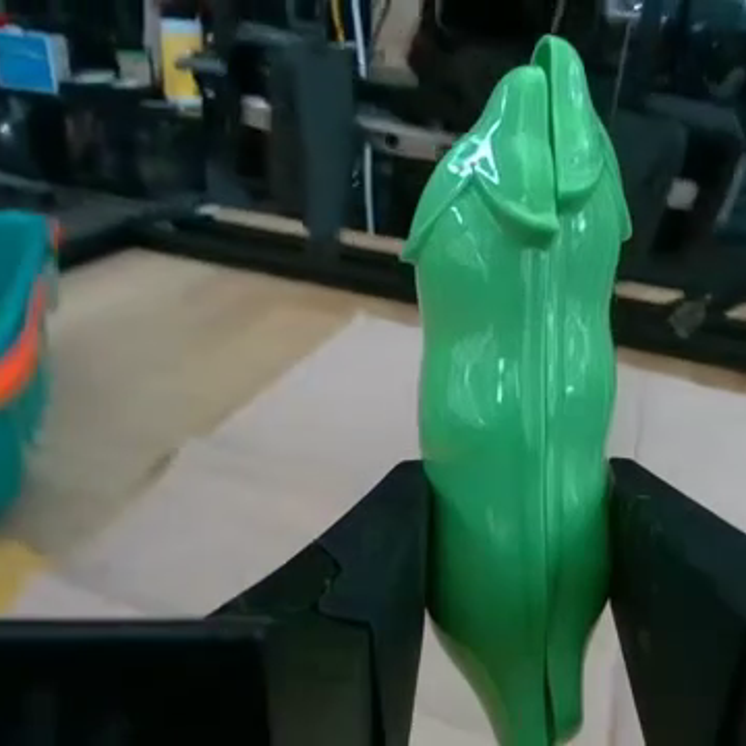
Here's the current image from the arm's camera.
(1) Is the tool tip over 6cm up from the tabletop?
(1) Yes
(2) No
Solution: 1
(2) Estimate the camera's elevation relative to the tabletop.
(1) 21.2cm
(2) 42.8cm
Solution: 1
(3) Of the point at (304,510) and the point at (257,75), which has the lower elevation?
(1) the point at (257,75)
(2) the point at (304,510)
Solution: 2
